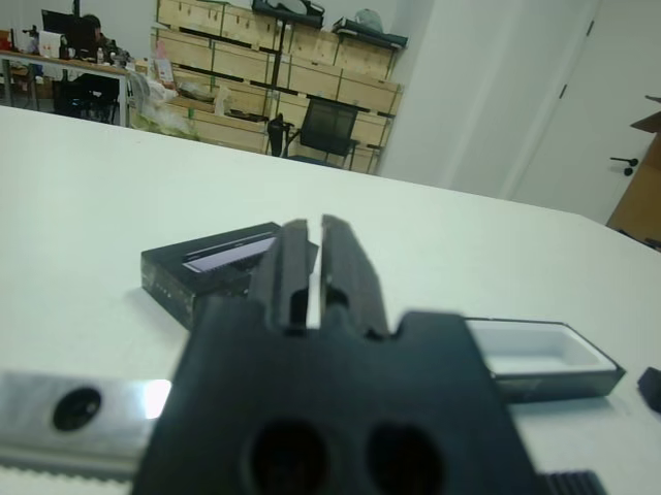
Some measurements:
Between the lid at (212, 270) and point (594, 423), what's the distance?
About 0.24 meters.

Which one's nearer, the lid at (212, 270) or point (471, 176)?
The lid at (212, 270).

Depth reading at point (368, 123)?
About 3.00 meters.

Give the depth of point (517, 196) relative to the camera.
About 2.95 meters.

